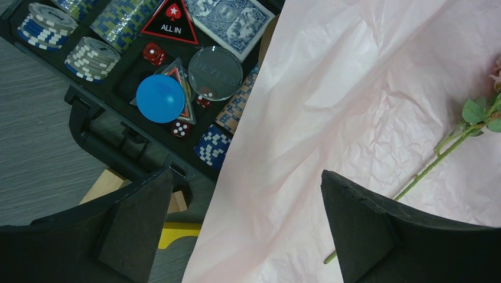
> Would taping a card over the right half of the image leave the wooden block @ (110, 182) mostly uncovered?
yes
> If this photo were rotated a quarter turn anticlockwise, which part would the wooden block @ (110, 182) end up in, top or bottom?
bottom
